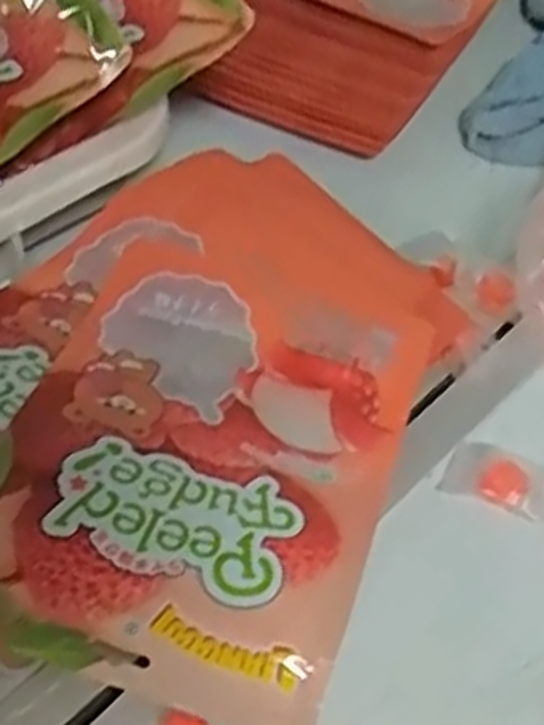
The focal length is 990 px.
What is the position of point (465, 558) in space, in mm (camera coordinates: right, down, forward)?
(85, 87, 431)

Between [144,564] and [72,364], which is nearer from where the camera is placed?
[144,564]

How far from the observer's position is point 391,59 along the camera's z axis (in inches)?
24.35

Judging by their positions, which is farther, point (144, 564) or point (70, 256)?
point (70, 256)

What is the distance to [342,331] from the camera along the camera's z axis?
476mm

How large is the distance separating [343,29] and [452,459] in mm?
302

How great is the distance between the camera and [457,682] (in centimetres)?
40.0

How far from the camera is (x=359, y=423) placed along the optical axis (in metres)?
0.447

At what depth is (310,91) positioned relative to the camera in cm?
59.6

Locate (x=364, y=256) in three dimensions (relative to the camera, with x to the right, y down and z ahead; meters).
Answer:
(0.048, -0.055, 0.517)

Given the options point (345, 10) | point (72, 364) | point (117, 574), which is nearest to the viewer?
point (117, 574)

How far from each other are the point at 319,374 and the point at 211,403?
53 mm

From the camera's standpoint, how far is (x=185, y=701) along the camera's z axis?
0.355 metres

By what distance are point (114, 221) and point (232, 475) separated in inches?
7.04

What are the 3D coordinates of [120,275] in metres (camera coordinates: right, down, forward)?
(-0.074, -0.042, 0.486)

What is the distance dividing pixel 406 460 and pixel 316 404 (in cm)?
5.1

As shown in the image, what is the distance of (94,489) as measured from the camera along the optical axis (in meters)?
0.393

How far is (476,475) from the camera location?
0.454m

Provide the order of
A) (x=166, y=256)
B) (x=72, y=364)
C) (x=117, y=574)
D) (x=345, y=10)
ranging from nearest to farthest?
(x=117, y=574)
(x=72, y=364)
(x=166, y=256)
(x=345, y=10)

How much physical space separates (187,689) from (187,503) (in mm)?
74

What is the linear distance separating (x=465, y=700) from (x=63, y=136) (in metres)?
0.322

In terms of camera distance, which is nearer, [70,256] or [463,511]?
[463,511]

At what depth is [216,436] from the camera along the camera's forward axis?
428 millimetres
